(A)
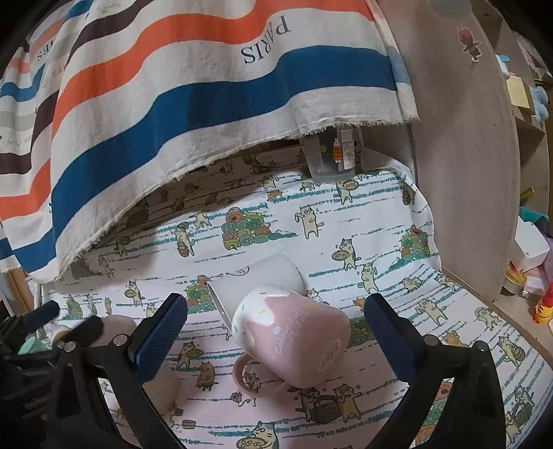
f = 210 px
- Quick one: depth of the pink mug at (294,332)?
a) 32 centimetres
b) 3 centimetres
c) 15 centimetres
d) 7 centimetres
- c) 15 centimetres
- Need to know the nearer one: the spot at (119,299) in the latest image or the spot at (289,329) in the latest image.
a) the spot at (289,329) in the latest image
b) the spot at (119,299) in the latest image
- a) the spot at (289,329) in the latest image
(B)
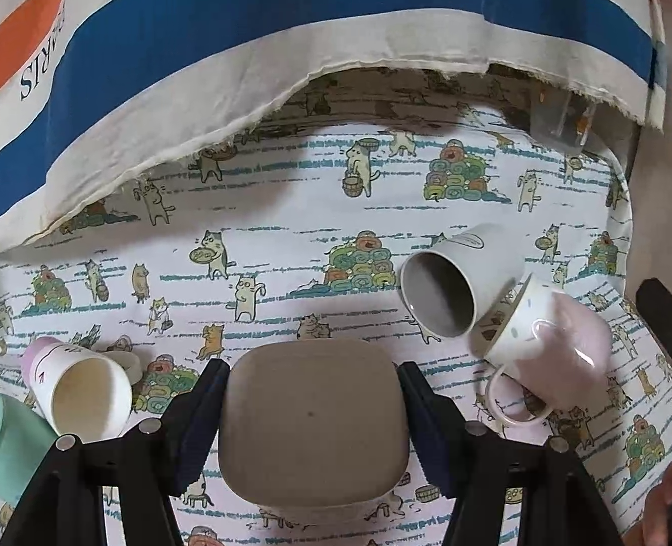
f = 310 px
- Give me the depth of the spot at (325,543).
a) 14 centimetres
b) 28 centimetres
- a) 14 centimetres
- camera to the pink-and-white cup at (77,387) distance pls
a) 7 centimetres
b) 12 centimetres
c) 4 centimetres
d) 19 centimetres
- d) 19 centimetres
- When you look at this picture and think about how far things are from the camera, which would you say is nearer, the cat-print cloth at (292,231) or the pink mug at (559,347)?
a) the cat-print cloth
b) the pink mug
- b) the pink mug
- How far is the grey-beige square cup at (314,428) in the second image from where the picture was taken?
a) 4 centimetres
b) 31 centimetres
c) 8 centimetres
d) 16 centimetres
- c) 8 centimetres
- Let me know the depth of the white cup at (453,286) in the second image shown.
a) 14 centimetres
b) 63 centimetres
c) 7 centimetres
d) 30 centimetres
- d) 30 centimetres
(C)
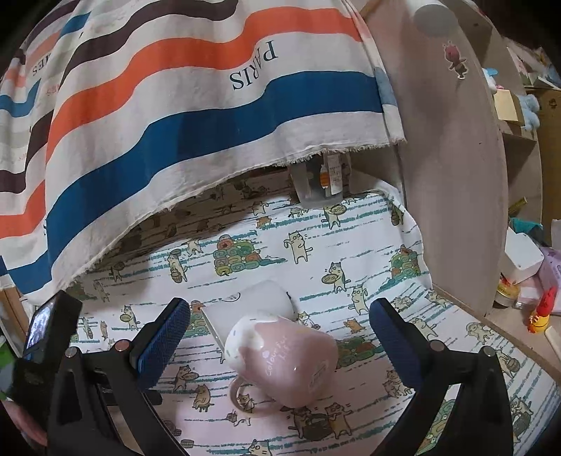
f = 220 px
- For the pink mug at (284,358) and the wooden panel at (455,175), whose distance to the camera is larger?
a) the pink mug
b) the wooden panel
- b) the wooden panel
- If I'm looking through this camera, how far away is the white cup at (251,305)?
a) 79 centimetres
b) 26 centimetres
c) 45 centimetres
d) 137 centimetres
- b) 26 centimetres
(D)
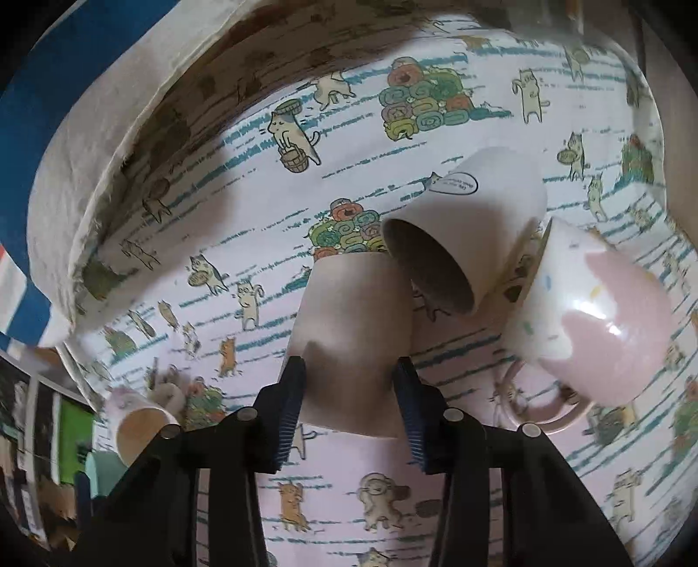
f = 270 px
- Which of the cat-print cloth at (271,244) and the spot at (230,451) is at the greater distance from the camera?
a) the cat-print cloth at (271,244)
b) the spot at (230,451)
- a) the cat-print cloth at (271,244)
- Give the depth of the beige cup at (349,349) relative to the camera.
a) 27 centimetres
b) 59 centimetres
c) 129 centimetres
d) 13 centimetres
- d) 13 centimetres
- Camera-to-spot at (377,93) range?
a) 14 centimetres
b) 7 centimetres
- a) 14 centimetres
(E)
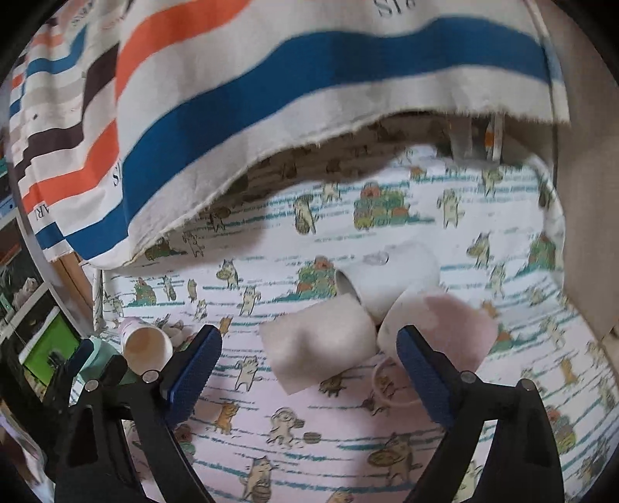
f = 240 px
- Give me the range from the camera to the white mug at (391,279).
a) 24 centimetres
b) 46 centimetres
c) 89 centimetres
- a) 24 centimetres
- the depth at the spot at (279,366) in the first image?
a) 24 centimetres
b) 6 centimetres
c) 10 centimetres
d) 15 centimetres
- d) 15 centimetres
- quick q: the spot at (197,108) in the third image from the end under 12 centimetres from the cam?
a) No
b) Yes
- a) No
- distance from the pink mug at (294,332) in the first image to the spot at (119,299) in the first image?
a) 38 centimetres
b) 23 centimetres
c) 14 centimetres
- a) 38 centimetres
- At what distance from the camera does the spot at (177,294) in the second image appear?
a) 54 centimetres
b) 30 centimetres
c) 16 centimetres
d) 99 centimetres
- b) 30 centimetres
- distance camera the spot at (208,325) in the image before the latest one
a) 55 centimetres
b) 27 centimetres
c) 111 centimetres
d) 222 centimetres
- b) 27 centimetres
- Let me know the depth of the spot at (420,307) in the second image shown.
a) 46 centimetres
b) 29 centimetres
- b) 29 centimetres
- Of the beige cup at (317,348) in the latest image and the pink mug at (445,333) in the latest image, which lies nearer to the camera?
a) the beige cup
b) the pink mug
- b) the pink mug
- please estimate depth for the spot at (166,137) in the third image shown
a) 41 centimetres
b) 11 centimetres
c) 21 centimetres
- c) 21 centimetres
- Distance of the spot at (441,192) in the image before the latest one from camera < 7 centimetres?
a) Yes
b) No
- b) No
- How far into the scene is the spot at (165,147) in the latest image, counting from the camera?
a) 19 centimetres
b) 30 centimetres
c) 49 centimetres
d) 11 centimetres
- a) 19 centimetres
